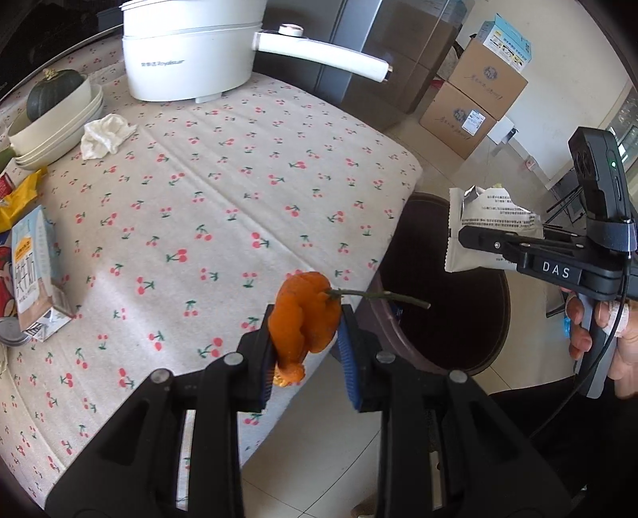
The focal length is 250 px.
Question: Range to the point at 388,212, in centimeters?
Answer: 24.1 centimeters.

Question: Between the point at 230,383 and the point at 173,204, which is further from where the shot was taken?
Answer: The point at 173,204.

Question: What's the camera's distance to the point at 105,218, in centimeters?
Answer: 16.7 centimeters.

